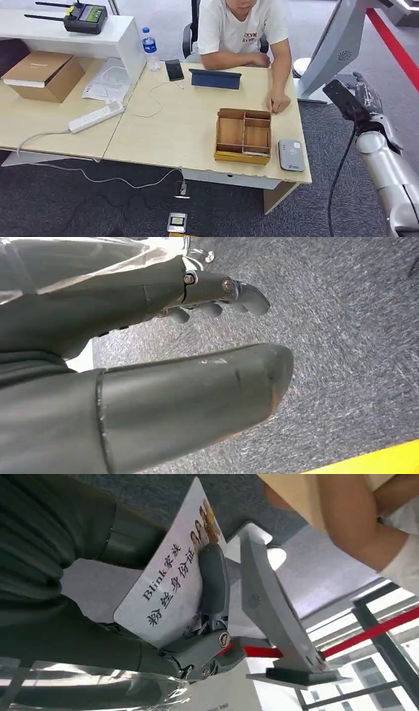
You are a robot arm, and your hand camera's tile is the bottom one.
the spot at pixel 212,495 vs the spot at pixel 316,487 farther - the spot at pixel 212,495
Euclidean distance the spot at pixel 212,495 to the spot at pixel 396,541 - 912 mm
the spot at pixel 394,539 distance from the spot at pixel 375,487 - 116 mm
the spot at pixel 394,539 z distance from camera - 444 mm
